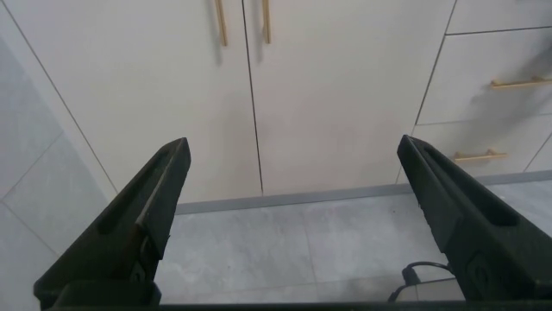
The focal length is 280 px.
Prompt: Camera-to-surface at (x=234, y=198) range in cm? Round it.
Response: 86 cm

Prompt: Is the camera more than 60 cm away from the grey floor seen at (x=285, y=250)?
Response: yes

Prompt: ok so the surface at (x=351, y=167) and the surface at (x=15, y=73), which one is further away from the camera in this shot
Response: the surface at (x=351, y=167)

Prompt: How far is the surface at (x=5, y=23) from where the picture was taken in cm? Round it.
Response: 48 cm

Prompt: Distance, the cupboard doors seen at (x=250, y=86) to the surface at (x=15, y=73) in cm? Round it.
Response: 44 cm

Prompt: Taking depth into account, what's the distance between the grey floor seen at (x=285, y=250) and the surface at (x=22, y=58) in cm? Round it.
Response: 77 cm

Prompt: Can you estimate how far the surface at (x=234, y=198) is from the surface at (x=125, y=75) in cm? Round it.
Response: 45 cm

